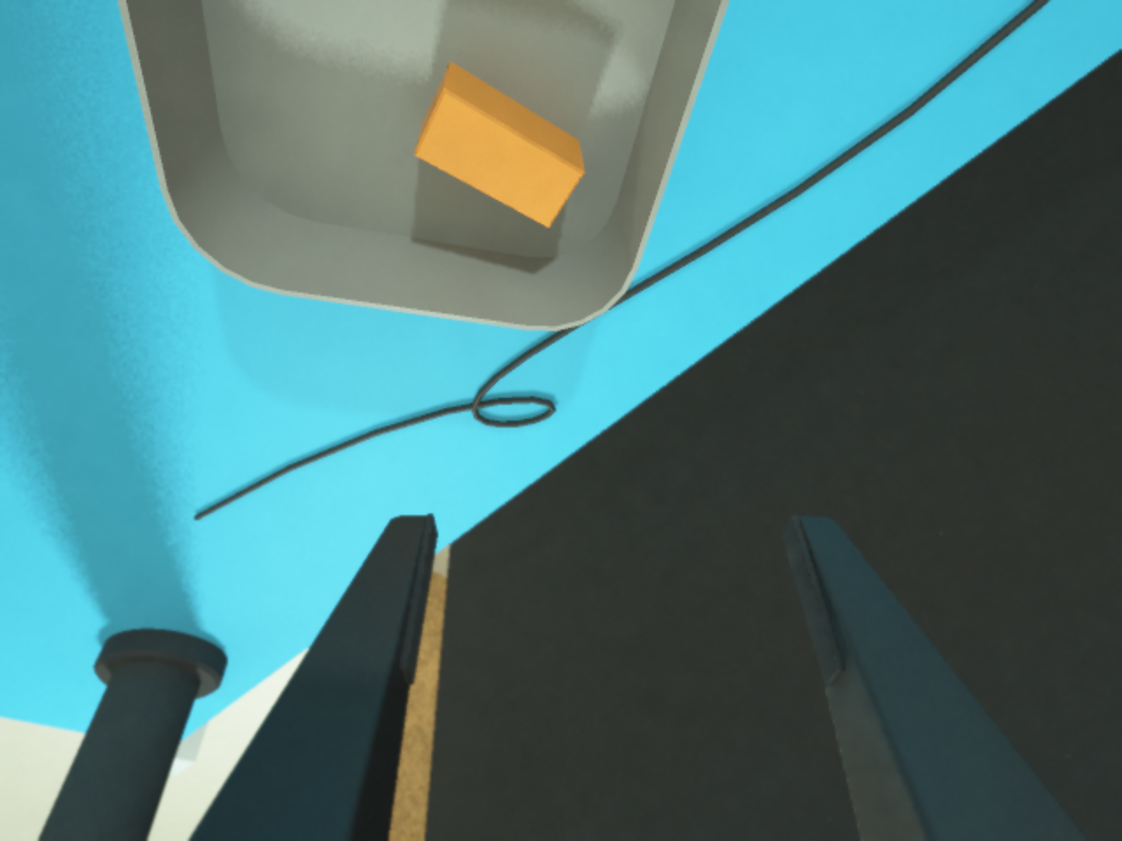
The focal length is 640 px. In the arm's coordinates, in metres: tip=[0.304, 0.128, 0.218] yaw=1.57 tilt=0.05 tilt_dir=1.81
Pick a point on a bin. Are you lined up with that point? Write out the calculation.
Bin: pixel (347, 109)
Where the gripper would land: (567, 192)
Error right in the image ≈ -0.077 m
Error up in the image ≈ 0.019 m
Image right, in the arm's axes = (cos(yaw), sin(yaw)) = (cos(1.57), sin(1.57)) = (0.001, 1.000)
Image up, in the arm's axes = (-sin(yaw), cos(yaw)) = (-1.000, 0.001)
Move = error right × image right + error up × image up = -0.077 × (0.001, 1.000) + 0.019 × (-1.000, 0.001) = (-0.019, -0.077) m
Target = tip + move = (0.304, 0.128) + (-0.019, -0.077) = (0.285, 0.051) m
Distance to move = √((-0.019)² + (-0.077)²) = 0.079 m
Lined up (within 0.02 m)? 0.079 ≥ 0.02, so no
